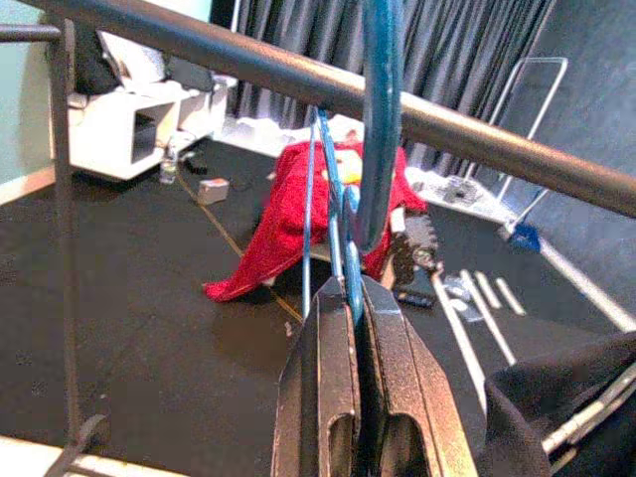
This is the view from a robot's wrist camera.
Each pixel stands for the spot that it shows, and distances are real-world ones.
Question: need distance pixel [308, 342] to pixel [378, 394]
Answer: 1.6 centimeters

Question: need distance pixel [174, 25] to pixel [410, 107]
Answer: 10.3 centimeters

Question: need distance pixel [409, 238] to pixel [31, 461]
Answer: 102.1 centimeters

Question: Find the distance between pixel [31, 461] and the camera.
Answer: 81.2 centimeters

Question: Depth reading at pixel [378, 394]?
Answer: 6.8 centimeters

